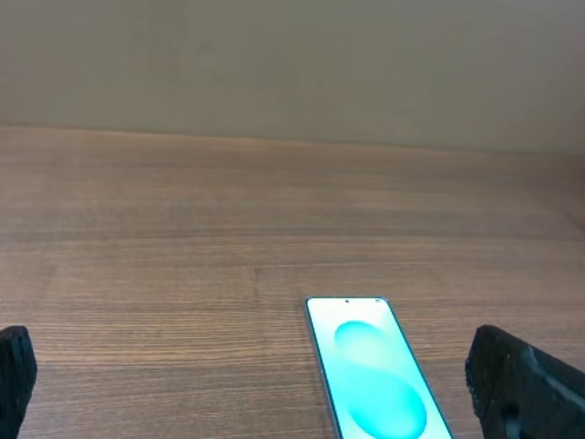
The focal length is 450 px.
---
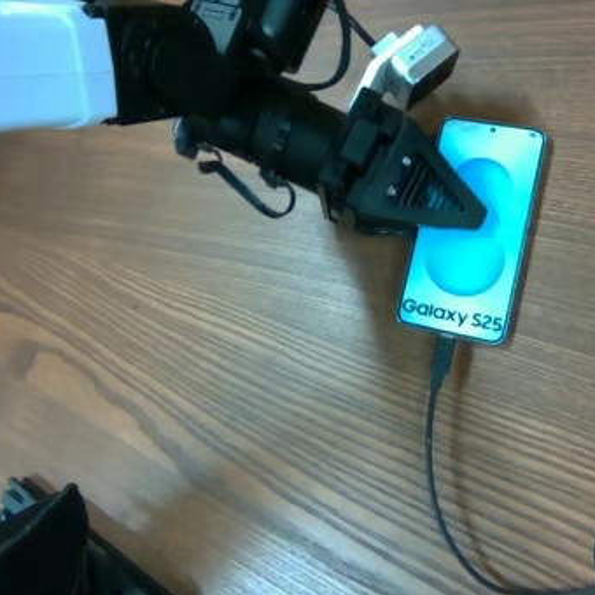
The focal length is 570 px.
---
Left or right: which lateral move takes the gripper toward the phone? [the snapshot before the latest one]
Right

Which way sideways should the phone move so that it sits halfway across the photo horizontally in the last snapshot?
Left

